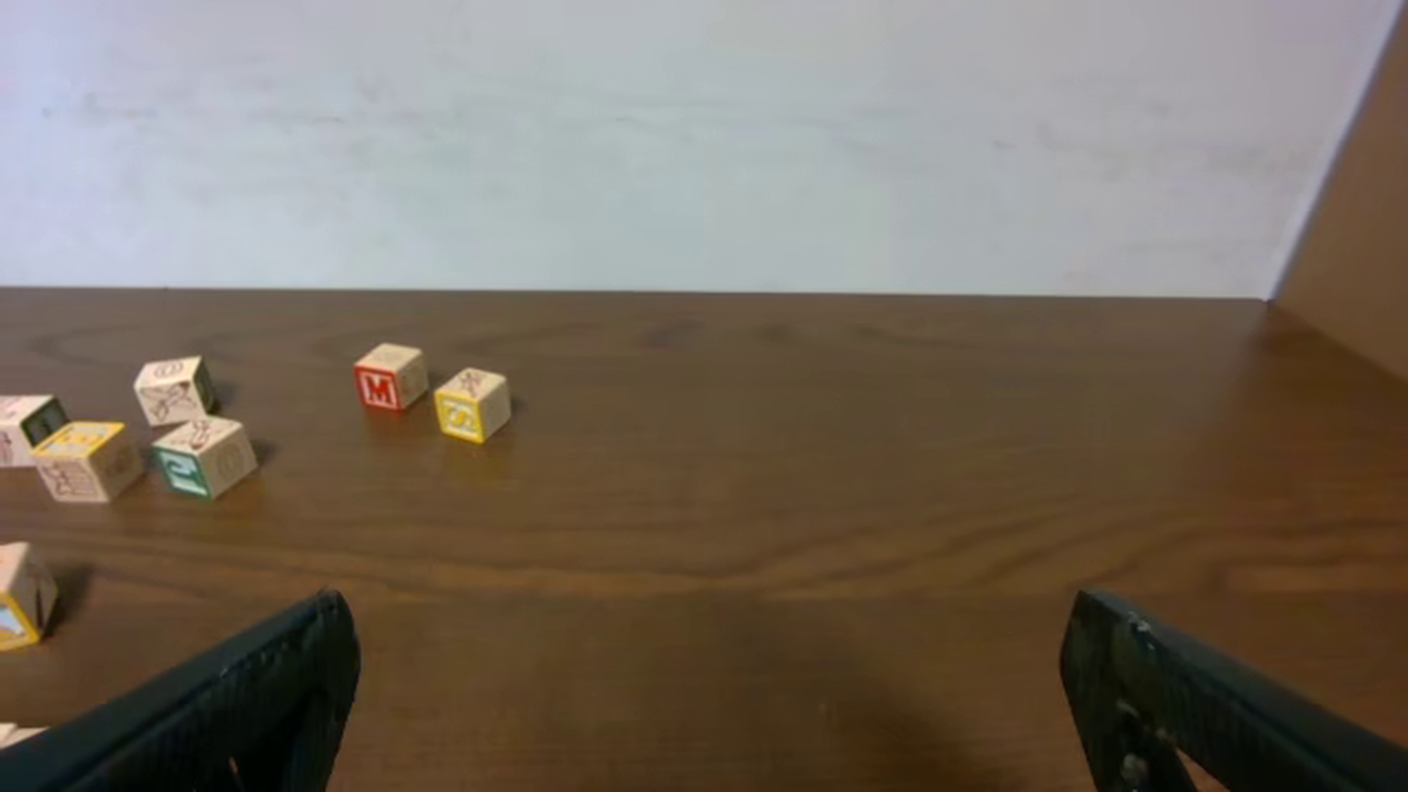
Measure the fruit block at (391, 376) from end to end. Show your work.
Physical size ~ 4.3 cm
Edges: (387, 343), (395, 409)
Size in the image = sqrt((395 - 387)**2 + (409 - 343)**2) = 66 px
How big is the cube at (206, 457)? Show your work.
Physical size ~ 4.0 cm
Edges: (189, 422), (223, 491)
Size in the image = sqrt((223 - 189)**2 + (491 - 422)**2) = 77 px
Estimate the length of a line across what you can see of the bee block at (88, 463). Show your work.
Physical size ~ 4.0 cm
Edges: (88, 423), (88, 500)
Size in the image = 500 - 423 = 77 px
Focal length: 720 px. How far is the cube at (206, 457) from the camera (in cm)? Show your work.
Distance = focal length * physical size / size in the image = 720 * 4.0 / 77 = 37.4 cm
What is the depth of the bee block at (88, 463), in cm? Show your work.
Distance = focal length * physical size / size in the image = 720 * 4.0 / 77 = 37.4 cm
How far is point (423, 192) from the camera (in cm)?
55.9
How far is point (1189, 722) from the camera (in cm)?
7.2
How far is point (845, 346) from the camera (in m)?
0.533
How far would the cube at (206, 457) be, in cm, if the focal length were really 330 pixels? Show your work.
Distance = focal length * physical size / size in the image = 330 * 4.0 / 77 = 17.1 cm
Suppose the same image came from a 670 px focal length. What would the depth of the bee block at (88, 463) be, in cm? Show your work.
Distance = focal length * physical size / size in the image = 670 * 4.0 / 77 = 34.8 cm
